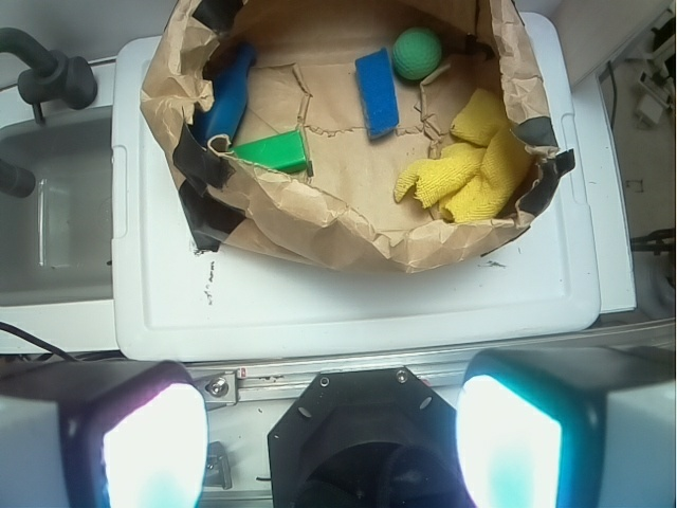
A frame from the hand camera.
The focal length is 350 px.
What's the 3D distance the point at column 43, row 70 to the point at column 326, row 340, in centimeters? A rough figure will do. It's about 32 centimeters.
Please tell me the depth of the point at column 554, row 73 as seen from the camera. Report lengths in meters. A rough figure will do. I'd estimate 0.30 meters.
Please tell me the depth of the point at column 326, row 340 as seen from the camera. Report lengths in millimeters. I'd say 281 millimeters.
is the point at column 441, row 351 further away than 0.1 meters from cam yep
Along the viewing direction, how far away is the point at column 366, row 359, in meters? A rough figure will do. About 0.28 meters.
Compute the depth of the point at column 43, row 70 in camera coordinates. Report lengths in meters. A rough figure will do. It's roughly 0.26 meters from the lens.
